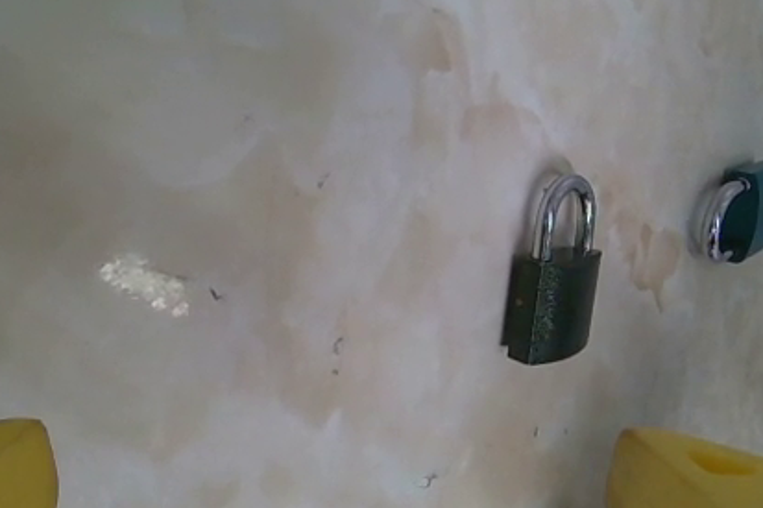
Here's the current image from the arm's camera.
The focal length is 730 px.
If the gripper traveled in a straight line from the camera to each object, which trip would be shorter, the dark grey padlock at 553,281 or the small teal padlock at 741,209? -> the dark grey padlock
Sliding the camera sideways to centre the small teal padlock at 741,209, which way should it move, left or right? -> right
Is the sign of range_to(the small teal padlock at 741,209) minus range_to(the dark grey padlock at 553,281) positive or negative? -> positive
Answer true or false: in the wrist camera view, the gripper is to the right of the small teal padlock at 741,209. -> false
